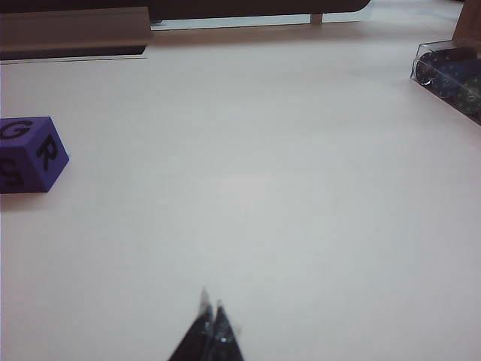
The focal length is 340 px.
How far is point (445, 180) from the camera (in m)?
0.305
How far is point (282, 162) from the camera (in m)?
0.334
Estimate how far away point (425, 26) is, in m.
0.653
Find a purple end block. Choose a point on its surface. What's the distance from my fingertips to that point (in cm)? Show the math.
Where the fingertips would meet: pixel (212, 312), depth ≈ 9.6 cm
Purple end block: pixel (34, 158), depth ≈ 29.4 cm
Ahead = object depth - fingertip depth = 29.4 - 9.6 = 19.8 cm
Right of the fingertips ≈ -17.1 cm
Down from the fingertips ≈ -5.5 cm
Distance = √(ahead² + right² + down²) = √(19.8² + (-17.1)² + (-5.5)²) = 26.7 cm
